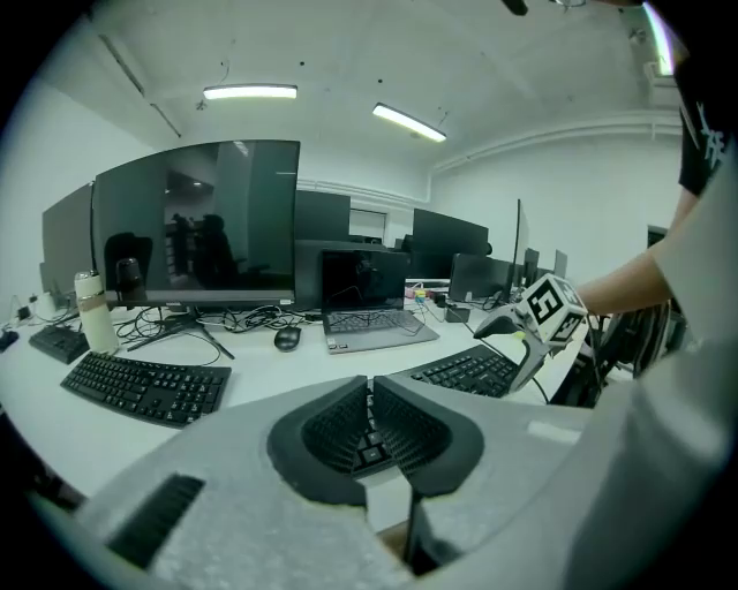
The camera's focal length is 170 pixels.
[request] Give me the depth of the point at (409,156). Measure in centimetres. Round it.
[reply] about 328 cm
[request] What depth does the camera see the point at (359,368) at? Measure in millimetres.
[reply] about 344 mm
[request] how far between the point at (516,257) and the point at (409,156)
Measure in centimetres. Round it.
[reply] about 406 cm
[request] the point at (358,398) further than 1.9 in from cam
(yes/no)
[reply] yes
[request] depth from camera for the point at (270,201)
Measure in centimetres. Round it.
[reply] about 31 cm
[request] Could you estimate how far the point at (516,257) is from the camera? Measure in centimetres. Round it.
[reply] about 49 cm
